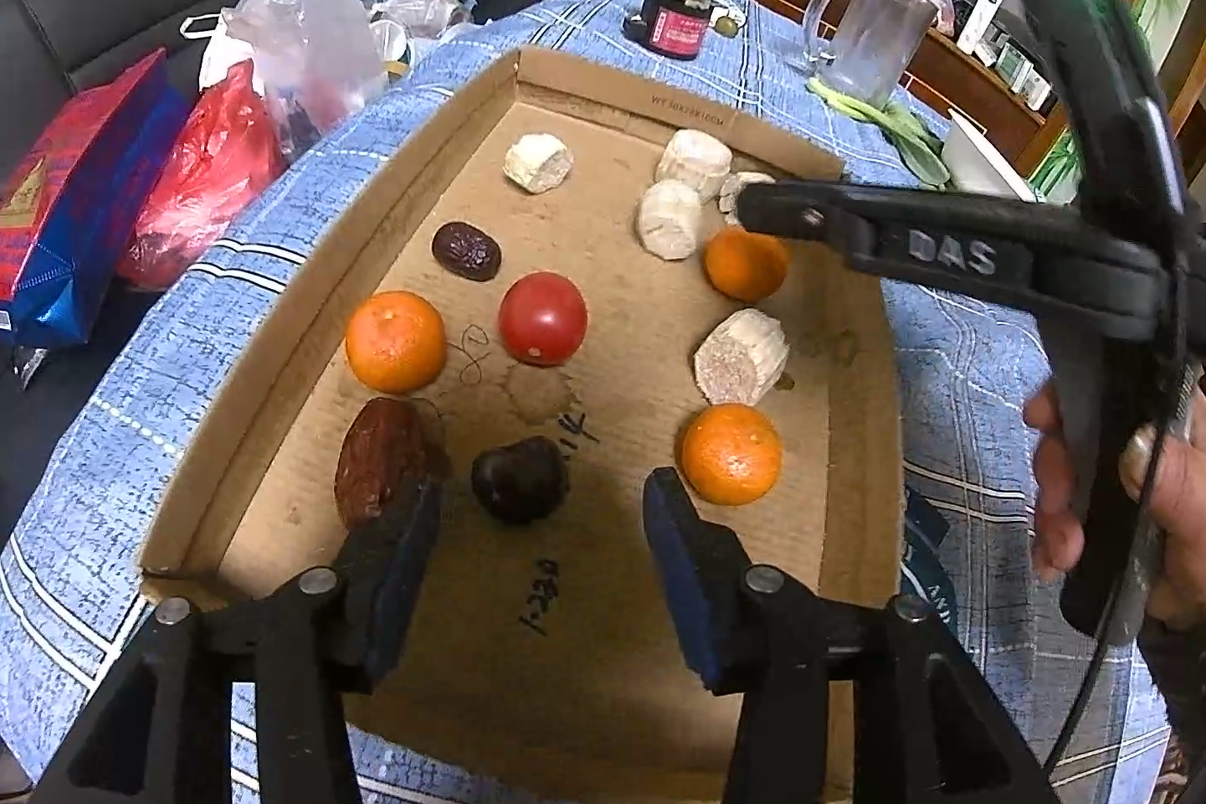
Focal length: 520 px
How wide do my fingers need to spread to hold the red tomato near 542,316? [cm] 2.9cm.
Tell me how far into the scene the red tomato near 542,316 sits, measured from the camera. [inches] 6.4in.
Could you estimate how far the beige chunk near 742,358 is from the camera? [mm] 166mm.
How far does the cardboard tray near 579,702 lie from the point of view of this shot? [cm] 12.2cm.
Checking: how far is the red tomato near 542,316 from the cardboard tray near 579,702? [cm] 12.0cm.
